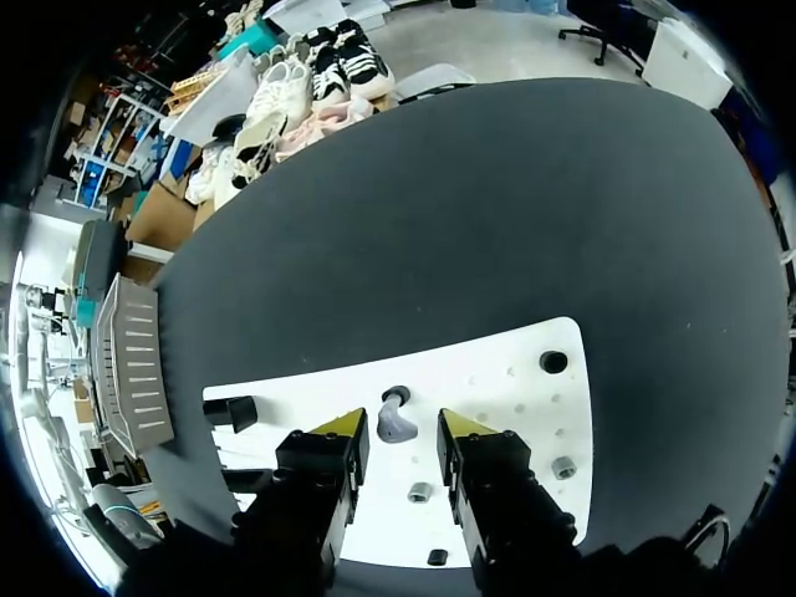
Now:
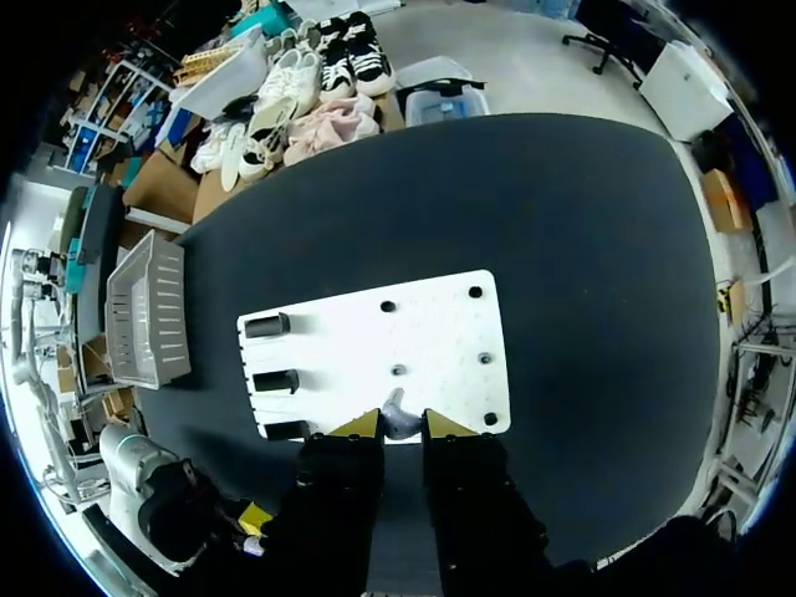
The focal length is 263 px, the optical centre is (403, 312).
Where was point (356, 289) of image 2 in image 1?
[347, 362]
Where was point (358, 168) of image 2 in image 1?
[340, 165]
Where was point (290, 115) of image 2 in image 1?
[280, 130]
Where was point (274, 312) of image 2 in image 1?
[238, 391]
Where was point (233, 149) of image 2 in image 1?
[223, 175]
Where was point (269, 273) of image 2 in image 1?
[231, 330]
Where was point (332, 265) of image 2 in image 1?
[307, 321]
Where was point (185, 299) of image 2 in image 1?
[161, 354]
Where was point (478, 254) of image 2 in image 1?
[549, 288]
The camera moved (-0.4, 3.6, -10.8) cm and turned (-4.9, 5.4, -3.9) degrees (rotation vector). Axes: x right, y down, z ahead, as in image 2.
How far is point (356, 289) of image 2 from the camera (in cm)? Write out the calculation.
In image 1: (347, 362)
Lens distortion: small
With the camera's turn undone = (347, 362) rotated by (4.9, -5.4, 3.9) degrees = (319, 335)
Disparity in y = 335 - 289 = 46 px
Pixels from centre = 335 - 312 = 23 px
Depth = (focal length × move down - pixels from centre × move ahead) / disparity = (263 × 3.6 - 23 × (-10.8)) / 46 = (946.8 - (-248.4)) / 46 = 1195.2 / 46 = 26.0 cm
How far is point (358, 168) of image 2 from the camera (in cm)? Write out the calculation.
In image 1: (340, 165)
Lens distortion: too large to triangulate
Estimated depth ≈ 26.2 cm
